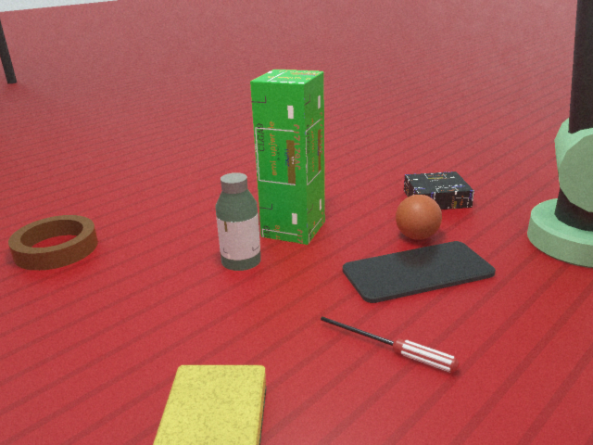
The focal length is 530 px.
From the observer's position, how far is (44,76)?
1.720 meters

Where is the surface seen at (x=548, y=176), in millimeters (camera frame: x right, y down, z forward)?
(397, -72, 844)

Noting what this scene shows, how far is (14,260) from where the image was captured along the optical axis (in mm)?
652

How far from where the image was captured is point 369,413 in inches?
16.85

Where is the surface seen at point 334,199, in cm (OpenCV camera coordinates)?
(5.6, -3.4, 79.3)

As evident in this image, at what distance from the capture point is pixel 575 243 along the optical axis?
59.9 centimetres

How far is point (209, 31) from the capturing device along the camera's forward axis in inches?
101.78

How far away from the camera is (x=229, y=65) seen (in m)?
1.773

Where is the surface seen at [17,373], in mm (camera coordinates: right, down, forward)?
(-256, 138, 480)

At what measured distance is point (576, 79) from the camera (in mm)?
567

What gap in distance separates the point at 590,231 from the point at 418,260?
0.197m

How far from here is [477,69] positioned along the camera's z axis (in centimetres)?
156.4

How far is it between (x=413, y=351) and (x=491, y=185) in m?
0.431

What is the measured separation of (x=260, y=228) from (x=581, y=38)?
0.415 m

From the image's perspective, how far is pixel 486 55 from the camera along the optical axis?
1.763 metres

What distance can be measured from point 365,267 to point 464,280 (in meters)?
0.108

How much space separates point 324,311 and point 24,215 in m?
0.501
